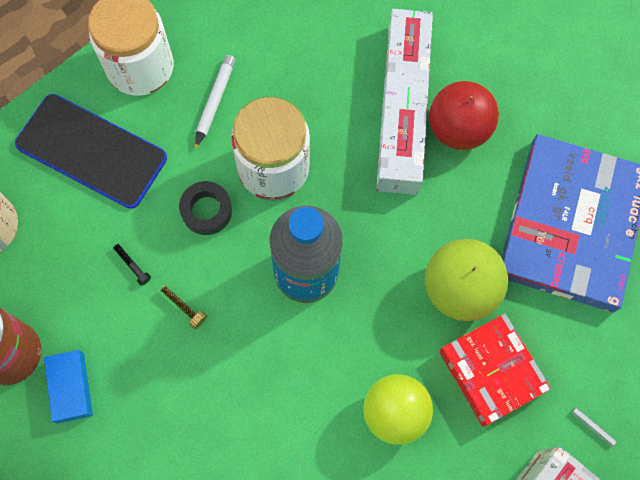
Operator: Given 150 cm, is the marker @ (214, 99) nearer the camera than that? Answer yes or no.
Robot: Yes.
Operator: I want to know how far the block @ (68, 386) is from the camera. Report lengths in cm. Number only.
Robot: 82.8
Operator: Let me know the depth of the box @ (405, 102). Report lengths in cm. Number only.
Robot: 90.3
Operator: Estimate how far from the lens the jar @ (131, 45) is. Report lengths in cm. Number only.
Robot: 85.1
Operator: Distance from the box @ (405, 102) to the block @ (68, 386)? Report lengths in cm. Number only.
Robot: 45.3
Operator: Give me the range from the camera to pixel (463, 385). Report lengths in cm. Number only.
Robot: 83.3
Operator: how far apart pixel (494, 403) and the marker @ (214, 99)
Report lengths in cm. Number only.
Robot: 44.0
